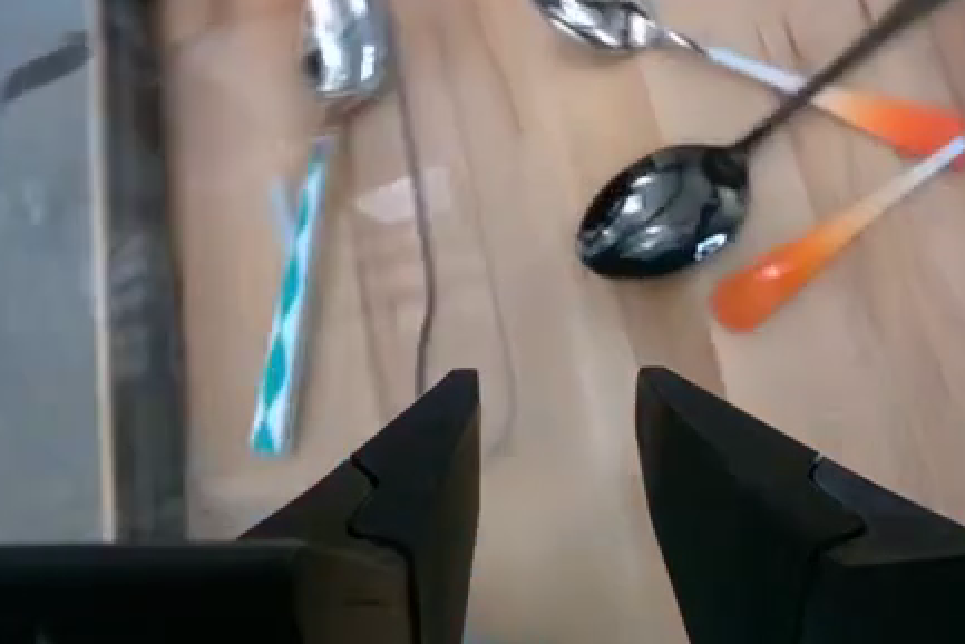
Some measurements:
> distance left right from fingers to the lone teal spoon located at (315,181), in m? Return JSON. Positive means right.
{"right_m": -0.087}
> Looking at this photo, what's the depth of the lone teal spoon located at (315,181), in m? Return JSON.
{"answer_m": 0.309}
